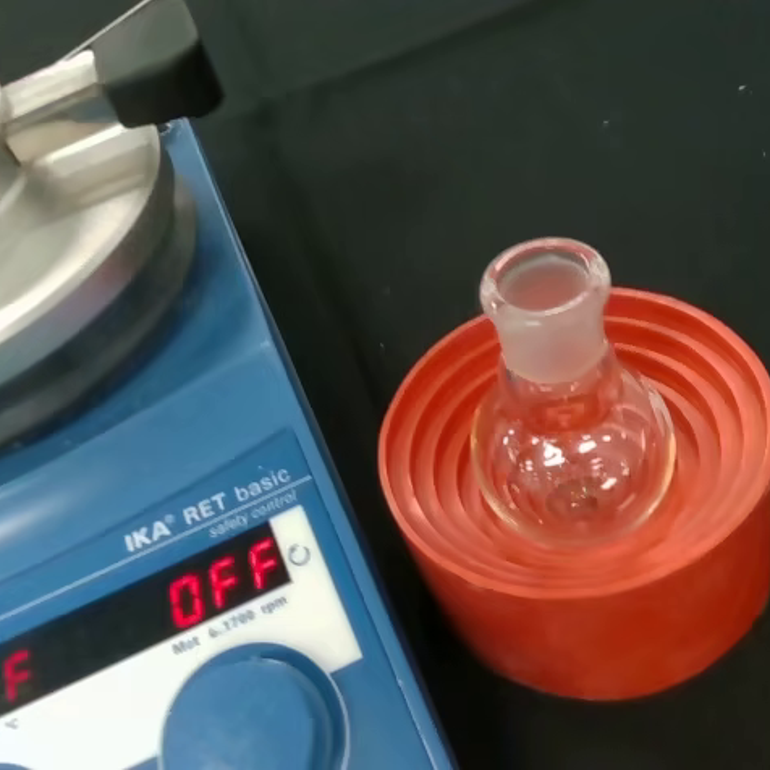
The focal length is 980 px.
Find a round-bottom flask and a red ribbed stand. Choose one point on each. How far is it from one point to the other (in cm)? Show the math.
Round-bottom flask: pixel (566, 419), depth ≈ 22.2 cm
Red ribbed stand: pixel (583, 592), depth ≈ 20.5 cm
Offset across the image ≈ 3.5 cm
Depth offset = 22.2 - 20.5 = 1.7 cm
Distance = √(offset across the image² + depth offset²) = √(3.5² + 1.7²) = 3.9 cm
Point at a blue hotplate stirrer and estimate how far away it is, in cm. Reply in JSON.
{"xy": [97, 526], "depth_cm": 24.1}
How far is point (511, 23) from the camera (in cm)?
46.3
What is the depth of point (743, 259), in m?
0.326
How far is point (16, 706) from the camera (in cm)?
22.5
